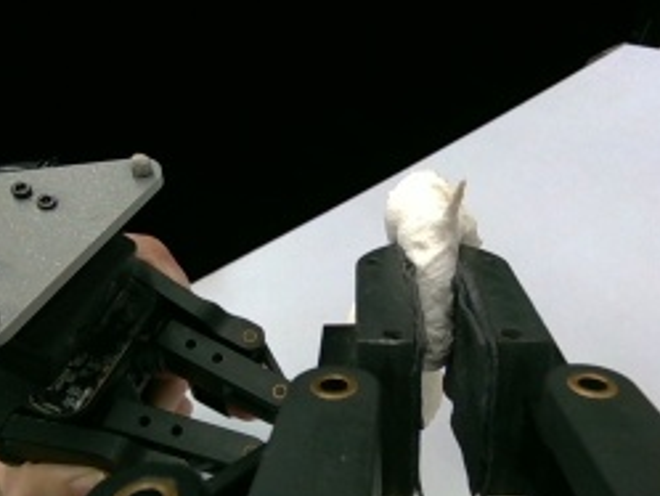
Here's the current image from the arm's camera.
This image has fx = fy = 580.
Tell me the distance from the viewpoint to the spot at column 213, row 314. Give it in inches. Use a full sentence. The distance between the lens and the spot at column 213, row 314 is 7.7 inches.
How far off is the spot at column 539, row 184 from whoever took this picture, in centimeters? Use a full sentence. Measured from the camera, the spot at column 539, row 184 is 41.2 centimeters away.
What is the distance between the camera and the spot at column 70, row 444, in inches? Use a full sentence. The range from the camera to the spot at column 70, row 444 is 6.5 inches.
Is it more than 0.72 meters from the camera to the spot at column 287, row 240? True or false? false
